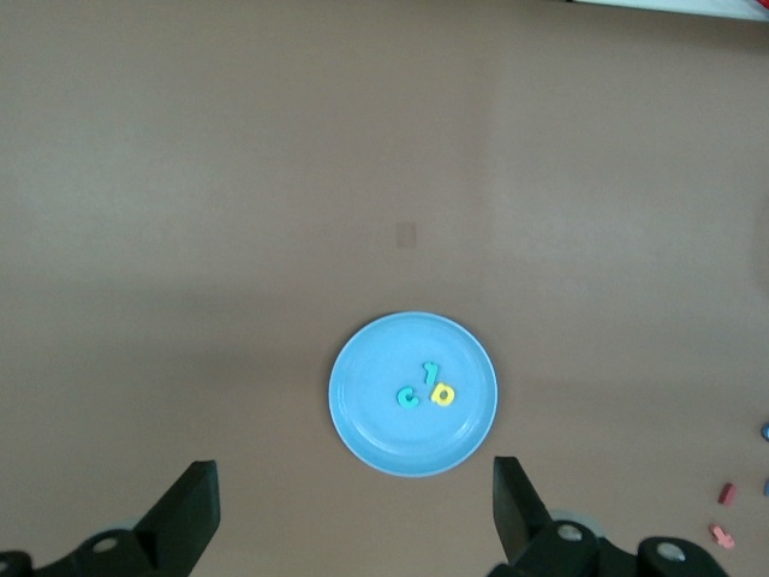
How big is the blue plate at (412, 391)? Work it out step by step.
Actual span ≈ 19.6 cm
Edges: (329, 394), (496, 394)
Span in pixels = 496 - 329 = 167 px
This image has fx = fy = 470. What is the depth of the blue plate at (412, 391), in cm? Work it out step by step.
Distance = focal length × actual span / span in pixels = 470 × 19.6 / 167 = 55.2 cm
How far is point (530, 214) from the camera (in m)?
0.55
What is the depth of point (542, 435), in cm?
57.6
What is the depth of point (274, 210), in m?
0.55
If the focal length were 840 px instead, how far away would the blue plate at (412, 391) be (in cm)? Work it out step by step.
Distance = focal length × actual span / span in pixels = 840 × 19.6 / 167 = 98.6 cm
